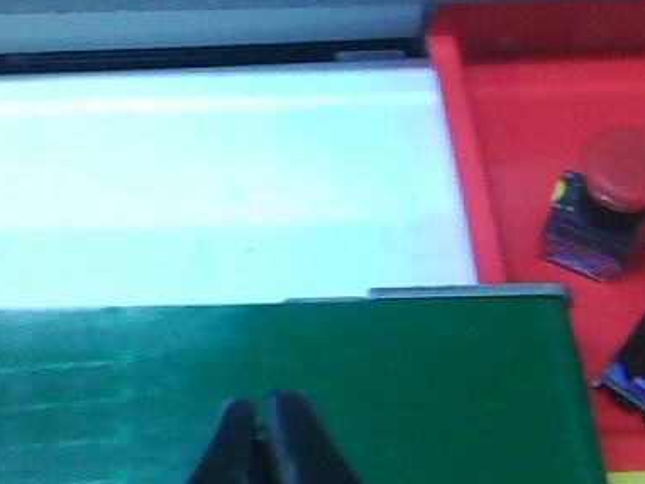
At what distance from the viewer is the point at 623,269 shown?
1.352ft

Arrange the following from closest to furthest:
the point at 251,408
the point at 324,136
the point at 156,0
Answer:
the point at 251,408
the point at 156,0
the point at 324,136

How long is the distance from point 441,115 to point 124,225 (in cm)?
17.9

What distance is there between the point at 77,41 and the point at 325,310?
233 millimetres

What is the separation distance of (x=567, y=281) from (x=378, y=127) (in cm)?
12.5

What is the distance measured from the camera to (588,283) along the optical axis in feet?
1.340

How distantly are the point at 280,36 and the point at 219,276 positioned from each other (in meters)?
0.146

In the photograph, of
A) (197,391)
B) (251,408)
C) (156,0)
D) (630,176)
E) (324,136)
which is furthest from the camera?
(324,136)

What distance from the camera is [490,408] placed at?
30.7 centimetres

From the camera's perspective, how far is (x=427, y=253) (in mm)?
416

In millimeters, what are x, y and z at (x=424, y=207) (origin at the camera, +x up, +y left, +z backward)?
(18, -51, -428)

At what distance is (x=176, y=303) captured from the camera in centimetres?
39.7

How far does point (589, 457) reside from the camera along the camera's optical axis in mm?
302

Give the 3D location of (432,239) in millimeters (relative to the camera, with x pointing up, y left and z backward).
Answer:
(1, -54, -420)

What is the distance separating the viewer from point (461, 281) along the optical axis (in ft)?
1.343

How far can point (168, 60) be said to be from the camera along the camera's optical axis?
18.26 inches

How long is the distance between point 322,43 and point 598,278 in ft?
0.643

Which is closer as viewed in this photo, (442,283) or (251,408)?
(251,408)

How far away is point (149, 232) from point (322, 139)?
0.105m

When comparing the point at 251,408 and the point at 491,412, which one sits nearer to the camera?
the point at 251,408

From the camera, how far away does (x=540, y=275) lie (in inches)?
16.14

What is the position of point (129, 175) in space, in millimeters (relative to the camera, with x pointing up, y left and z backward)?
(35, 101, -430)

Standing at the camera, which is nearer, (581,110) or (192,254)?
(192,254)
